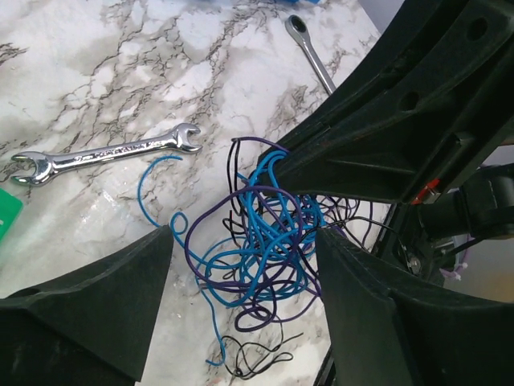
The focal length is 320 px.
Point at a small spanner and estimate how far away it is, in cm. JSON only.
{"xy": [50, 165], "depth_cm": 22.1}
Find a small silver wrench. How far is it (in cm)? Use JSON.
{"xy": [295, 26], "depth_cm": 43.3}
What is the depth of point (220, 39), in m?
0.356
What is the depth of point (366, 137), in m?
0.154
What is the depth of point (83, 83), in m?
0.255
